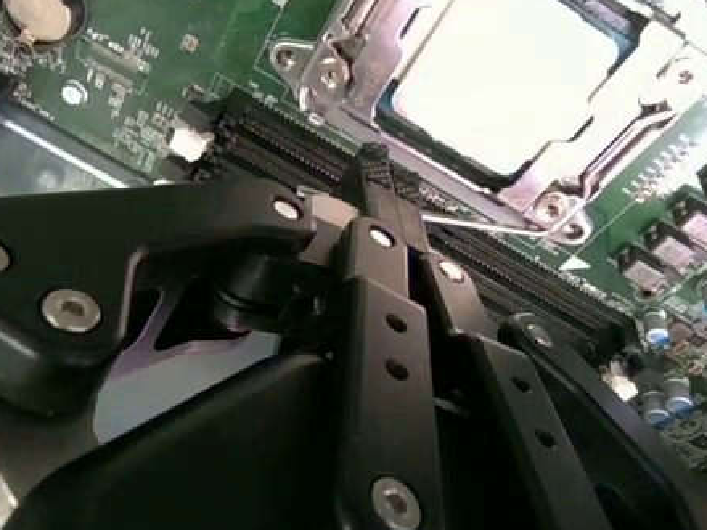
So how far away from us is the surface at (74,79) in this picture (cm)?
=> ~18 cm
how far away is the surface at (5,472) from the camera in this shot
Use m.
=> ~0.06 m
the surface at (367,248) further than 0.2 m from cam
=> No
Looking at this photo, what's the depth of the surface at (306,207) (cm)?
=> ~12 cm
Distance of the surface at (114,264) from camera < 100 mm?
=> Yes
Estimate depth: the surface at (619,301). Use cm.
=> ~20 cm
